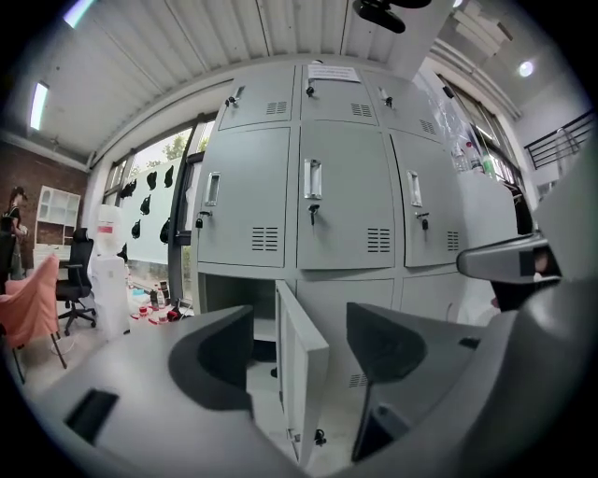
**Which has the larger depth value, pixel [194, 175] or pixel [206, 252]?**
Pixel [194, 175]

**Does pixel [403, 245] or pixel [197, 131] sit farther from the camera?**
Pixel [197, 131]

**How much distance separates the camera from pixel [194, 260]?**
35.5 centimetres

**Is distance camera to pixel [382, 304] smaller than 60 centimetres? (yes/no)**
Yes

**Could you estimate how far pixel [381, 289] is from the camera?**
32.7 centimetres

**Find the distance between pixel [194, 175] and pixel [206, 252].**
134.6 centimetres

